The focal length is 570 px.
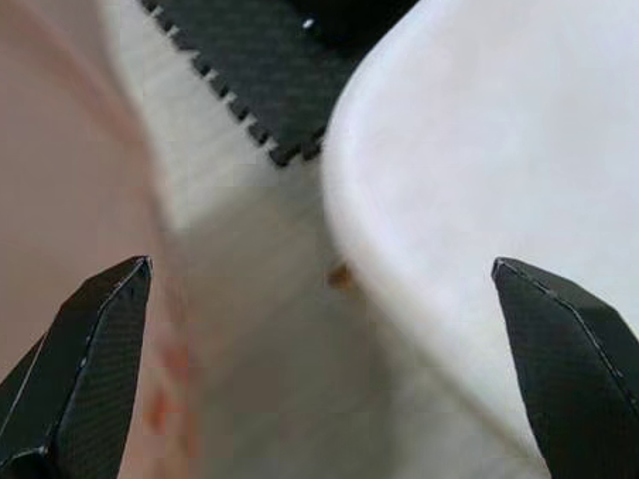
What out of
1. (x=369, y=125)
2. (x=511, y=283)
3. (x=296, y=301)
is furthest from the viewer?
(x=296, y=301)

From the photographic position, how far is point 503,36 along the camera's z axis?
0.41m

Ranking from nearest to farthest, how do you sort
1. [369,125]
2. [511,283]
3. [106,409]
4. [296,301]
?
1. [106,409]
2. [511,283]
3. [369,125]
4. [296,301]

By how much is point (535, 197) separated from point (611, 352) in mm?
320

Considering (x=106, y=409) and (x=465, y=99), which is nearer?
(x=106, y=409)

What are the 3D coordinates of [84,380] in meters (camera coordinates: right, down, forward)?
(-0.031, 0.019, 0.075)

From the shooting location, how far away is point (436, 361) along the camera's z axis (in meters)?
0.37

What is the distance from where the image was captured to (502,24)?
414 mm

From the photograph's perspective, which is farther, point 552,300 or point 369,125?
point 369,125

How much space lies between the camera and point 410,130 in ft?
1.30

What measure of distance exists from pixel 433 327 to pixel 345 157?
0.12 metres

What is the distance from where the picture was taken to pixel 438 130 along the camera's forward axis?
39.6cm

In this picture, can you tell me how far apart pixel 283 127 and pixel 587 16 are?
0.48 meters

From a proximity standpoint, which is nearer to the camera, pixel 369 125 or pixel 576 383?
pixel 576 383

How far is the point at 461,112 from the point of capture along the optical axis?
1.314 feet

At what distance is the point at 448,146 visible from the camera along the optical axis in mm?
394

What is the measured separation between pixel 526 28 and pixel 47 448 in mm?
429

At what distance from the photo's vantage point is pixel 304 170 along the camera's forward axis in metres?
0.83

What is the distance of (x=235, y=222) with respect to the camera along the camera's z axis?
819mm

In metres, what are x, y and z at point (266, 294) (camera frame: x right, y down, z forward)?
(-0.076, 0.077, 0.807)

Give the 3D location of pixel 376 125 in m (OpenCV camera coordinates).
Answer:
(0.039, -0.079, 0.395)

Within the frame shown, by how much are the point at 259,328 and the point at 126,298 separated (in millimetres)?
720

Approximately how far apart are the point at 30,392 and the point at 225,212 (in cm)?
75.9
